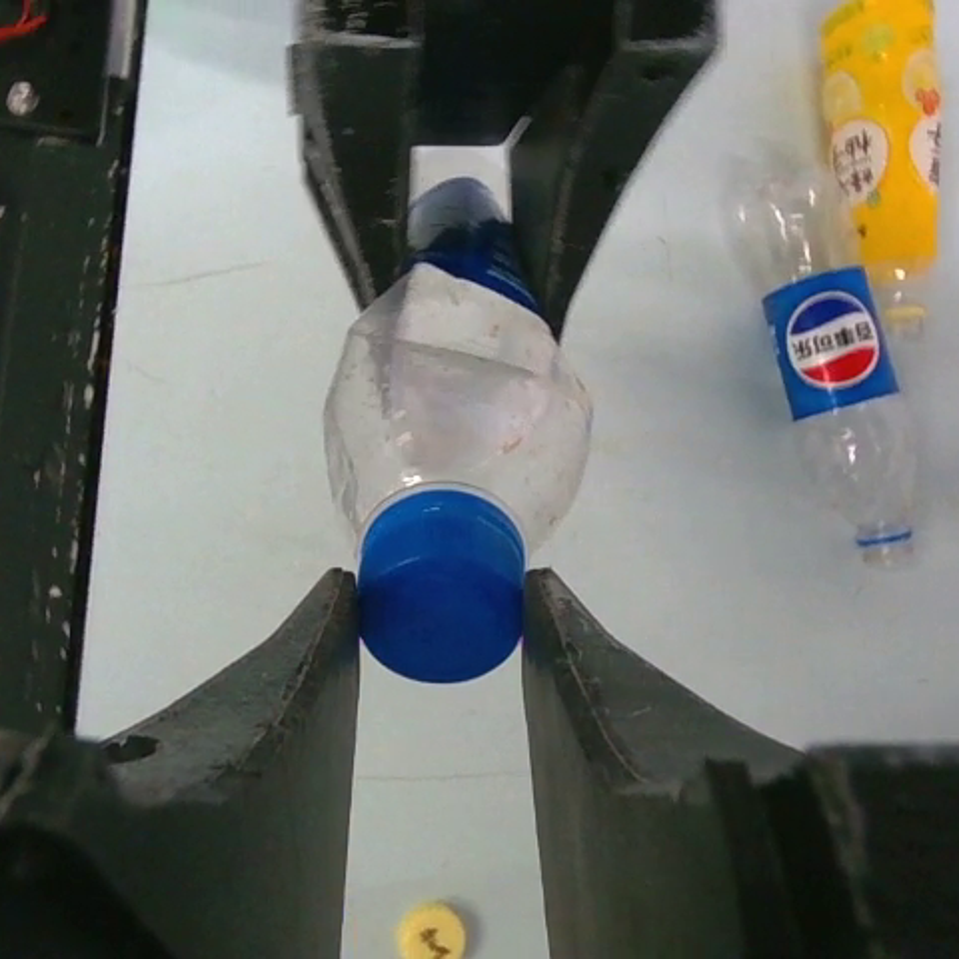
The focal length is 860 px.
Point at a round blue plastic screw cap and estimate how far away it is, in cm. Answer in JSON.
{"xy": [438, 562], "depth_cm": 13.8}
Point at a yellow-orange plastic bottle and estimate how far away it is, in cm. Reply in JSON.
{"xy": [878, 120], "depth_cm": 51.0}
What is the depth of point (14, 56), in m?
0.43
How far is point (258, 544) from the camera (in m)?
0.42
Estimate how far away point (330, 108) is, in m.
0.17
